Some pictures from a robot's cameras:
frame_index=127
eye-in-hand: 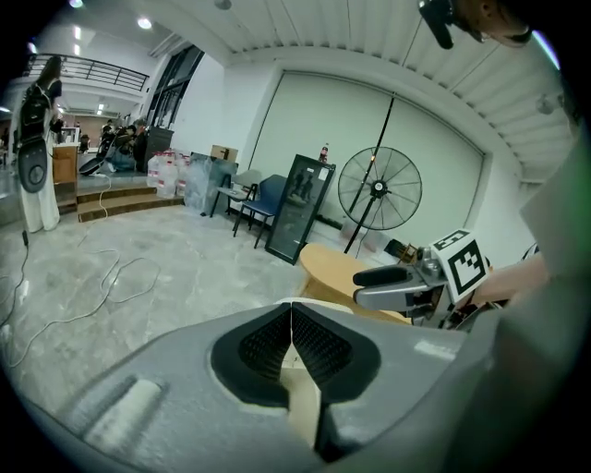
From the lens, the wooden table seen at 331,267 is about 0.7 meters away.
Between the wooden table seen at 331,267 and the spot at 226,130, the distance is 2.5 meters.
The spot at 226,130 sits 1.8 meters from the camera.
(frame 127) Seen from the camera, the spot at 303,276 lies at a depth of 1.4 meters.
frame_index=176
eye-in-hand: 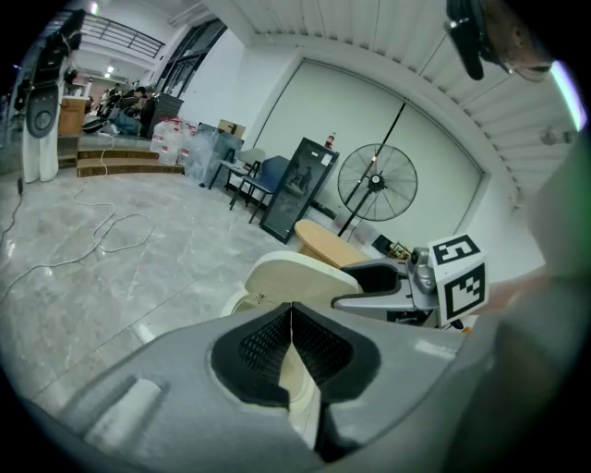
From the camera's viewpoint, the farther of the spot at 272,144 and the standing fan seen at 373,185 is the spot at 272,144.
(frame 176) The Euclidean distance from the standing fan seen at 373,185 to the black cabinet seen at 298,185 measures 0.7 meters.
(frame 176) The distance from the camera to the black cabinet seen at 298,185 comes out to 1.3 meters.
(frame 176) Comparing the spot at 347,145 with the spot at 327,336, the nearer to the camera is the spot at 327,336.
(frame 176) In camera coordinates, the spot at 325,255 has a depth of 0.6 meters.
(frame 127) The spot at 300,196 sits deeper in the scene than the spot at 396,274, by 1.1 meters.
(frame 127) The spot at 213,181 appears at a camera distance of 1.6 meters.
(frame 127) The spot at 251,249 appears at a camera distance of 1.5 meters.
